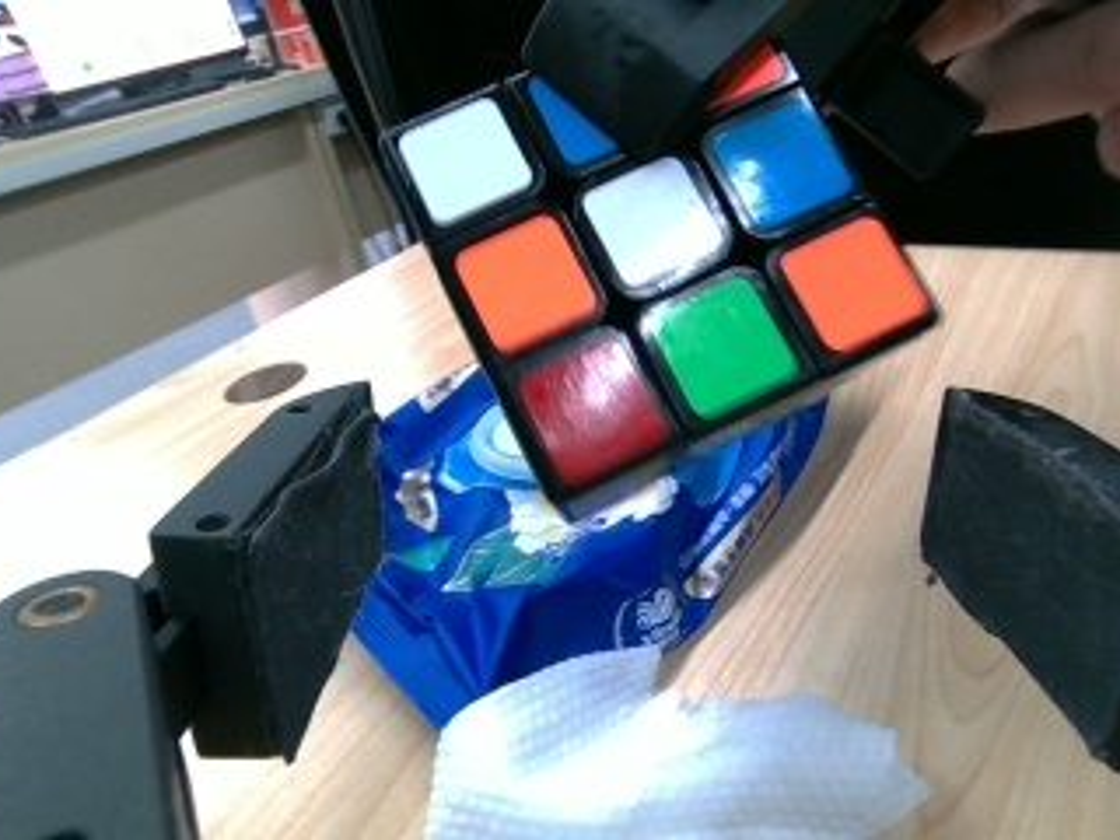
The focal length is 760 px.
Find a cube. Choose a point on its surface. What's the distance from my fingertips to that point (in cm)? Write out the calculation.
Where the fingertips would meet: pixel (643, 433), depth ≈ 11.2 cm
Cube: pixel (659, 264), depth ≈ 10.0 cm
Forward = object depth − fingertip depth = 10.0 − 11.2 = -1.2 cm
Right of the fingertips ≈ 0.1 cm
Down from the fingertips ≈ -2.2 cm
Distance = √(forward² + right² + down²) = √((-1.2)² + 0.1² + (-2.2)²) = 2.5 cm
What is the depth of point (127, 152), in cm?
143.1
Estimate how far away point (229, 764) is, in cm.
21.6
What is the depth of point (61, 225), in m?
1.369
